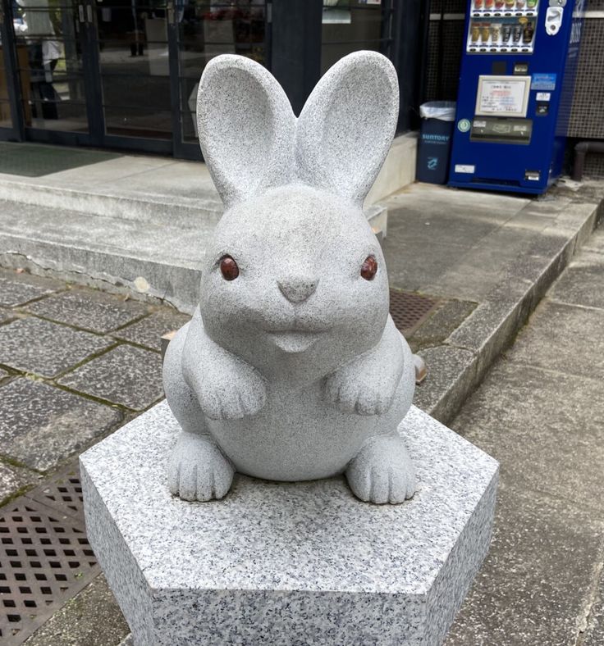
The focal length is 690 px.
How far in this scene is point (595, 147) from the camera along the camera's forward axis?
805cm

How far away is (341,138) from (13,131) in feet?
24.4

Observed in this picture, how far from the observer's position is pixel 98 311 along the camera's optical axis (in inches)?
175

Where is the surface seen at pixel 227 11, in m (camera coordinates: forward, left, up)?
(6.59, 0.71, 2.96)

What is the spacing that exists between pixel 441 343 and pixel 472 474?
5.86 feet

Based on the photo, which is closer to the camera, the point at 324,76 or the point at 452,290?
the point at 324,76

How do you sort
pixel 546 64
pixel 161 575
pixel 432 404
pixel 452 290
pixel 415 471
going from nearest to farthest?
pixel 161 575
pixel 415 471
pixel 432 404
pixel 452 290
pixel 546 64

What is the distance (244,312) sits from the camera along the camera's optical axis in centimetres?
157

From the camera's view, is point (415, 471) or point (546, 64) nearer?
point (415, 471)

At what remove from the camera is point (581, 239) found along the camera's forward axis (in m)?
6.59

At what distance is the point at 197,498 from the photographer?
199 centimetres

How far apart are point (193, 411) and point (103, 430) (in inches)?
50.0

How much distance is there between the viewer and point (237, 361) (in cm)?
170

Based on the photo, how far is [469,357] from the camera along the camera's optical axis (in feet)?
12.3

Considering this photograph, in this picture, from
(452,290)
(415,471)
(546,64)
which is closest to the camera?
(415,471)

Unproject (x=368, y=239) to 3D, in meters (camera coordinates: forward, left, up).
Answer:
(1.66, -0.16, 0.20)

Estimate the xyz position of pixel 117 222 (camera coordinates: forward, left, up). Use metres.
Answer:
(5.45, 1.45, 0.79)

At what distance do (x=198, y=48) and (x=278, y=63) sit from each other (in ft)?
4.45

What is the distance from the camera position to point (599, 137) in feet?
26.1

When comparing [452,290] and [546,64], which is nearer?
[452,290]

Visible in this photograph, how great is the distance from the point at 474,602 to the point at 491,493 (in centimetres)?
53

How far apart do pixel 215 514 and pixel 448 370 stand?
194 cm

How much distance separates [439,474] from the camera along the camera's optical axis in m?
2.17
